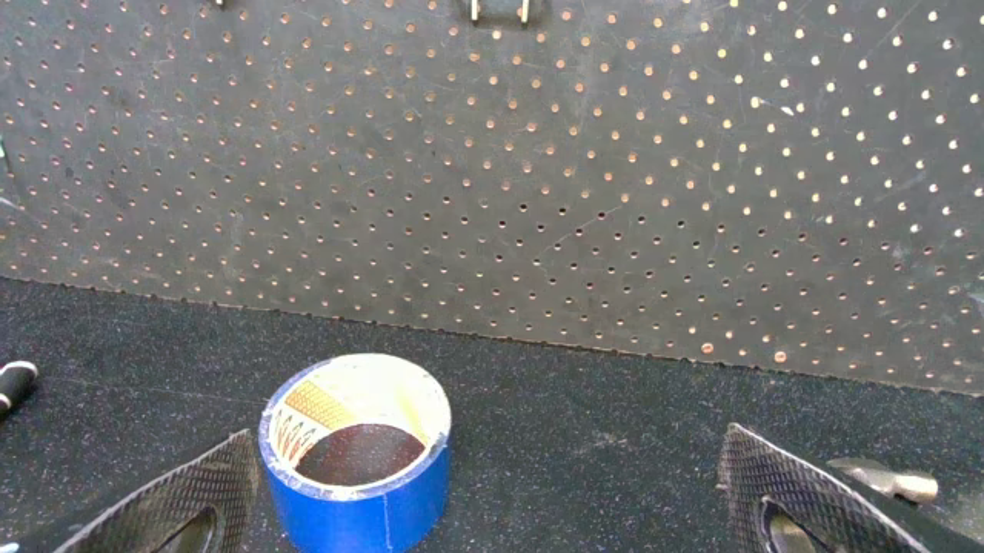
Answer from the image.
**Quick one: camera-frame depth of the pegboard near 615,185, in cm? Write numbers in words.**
thirty-two centimetres

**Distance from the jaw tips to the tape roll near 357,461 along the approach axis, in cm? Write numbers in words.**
twelve centimetres

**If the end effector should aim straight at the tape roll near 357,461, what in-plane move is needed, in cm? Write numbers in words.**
eight centimetres to the left, fifteen centimetres down

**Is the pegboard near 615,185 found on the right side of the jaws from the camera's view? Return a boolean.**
true

